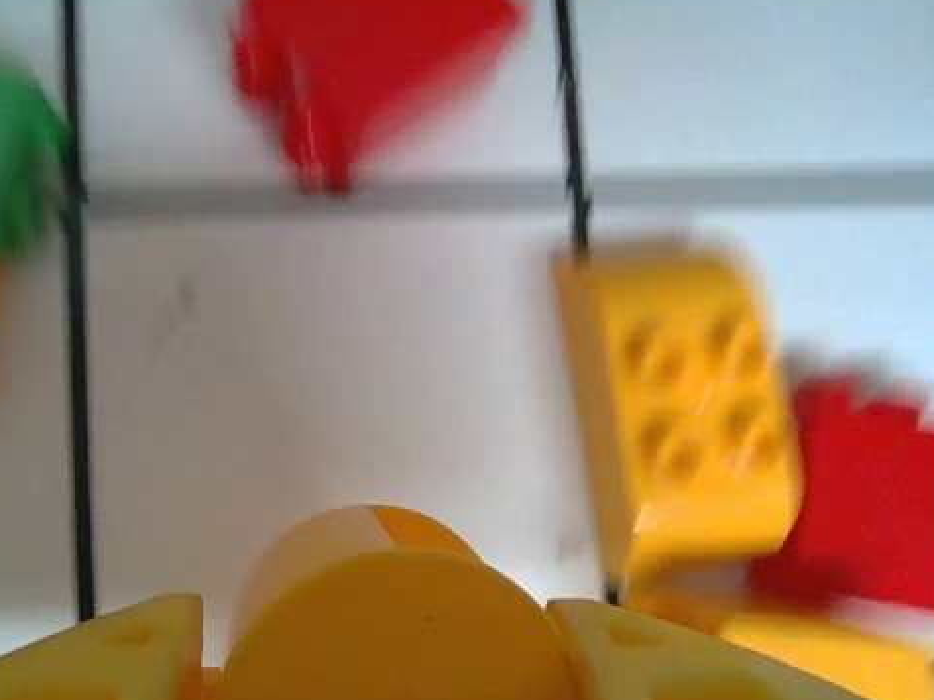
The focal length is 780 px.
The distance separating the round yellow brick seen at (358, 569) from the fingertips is 1 inch.
